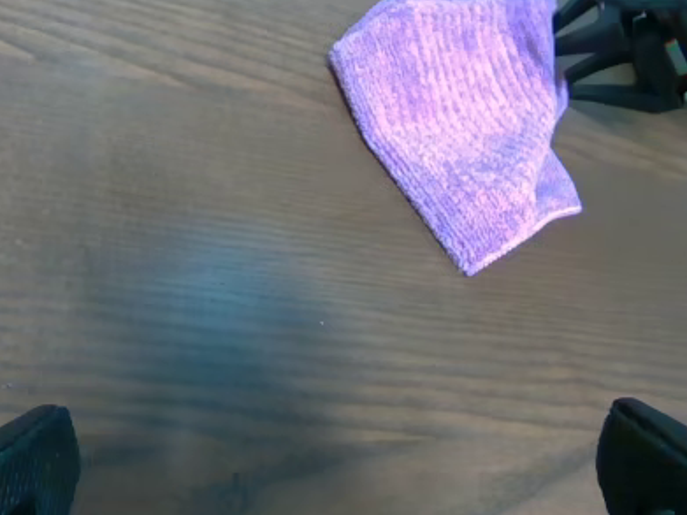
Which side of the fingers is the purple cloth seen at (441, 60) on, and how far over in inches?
right 2.6
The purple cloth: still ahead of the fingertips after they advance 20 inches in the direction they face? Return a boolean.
False
